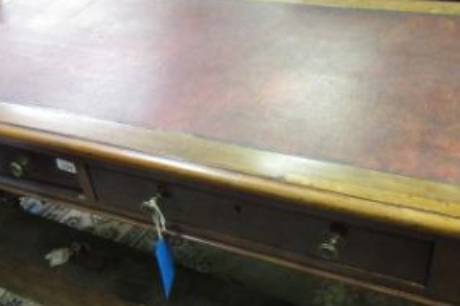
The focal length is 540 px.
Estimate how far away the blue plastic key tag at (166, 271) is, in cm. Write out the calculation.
Endpoints: (157, 236), (171, 293)
Actual size ≈ 9.6 cm
Size in pixels = sqrt((171 - 157)^2 + (293 - 236)^2) = 59 px
Depth = focal length * actual size / size in pixels = 540 * 9.6 / 59 = 87.9 cm
